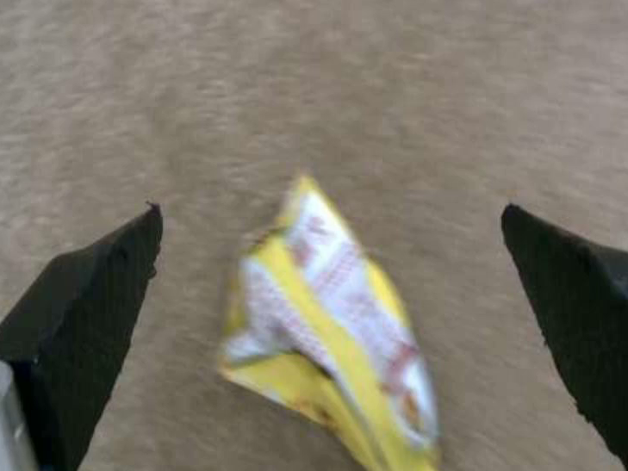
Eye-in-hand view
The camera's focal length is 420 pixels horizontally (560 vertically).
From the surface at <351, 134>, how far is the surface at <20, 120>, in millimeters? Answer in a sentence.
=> The straight-line distance between the surface at <351, 134> and the surface at <20, 120> is 183 mm.
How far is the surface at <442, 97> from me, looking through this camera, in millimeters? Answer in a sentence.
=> Looking through the camera, the surface at <442, 97> is about 232 mm away.
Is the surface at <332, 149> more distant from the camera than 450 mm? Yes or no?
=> no
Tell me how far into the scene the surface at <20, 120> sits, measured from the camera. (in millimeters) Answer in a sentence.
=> From the viewpoint of this photo, the surface at <20, 120> is 226 mm away.
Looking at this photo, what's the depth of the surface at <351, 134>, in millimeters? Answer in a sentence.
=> From the viewpoint of this photo, the surface at <351, 134> is 226 mm away.
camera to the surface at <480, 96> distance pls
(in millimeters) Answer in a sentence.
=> Looking through the camera, the surface at <480, 96> is about 232 mm away.
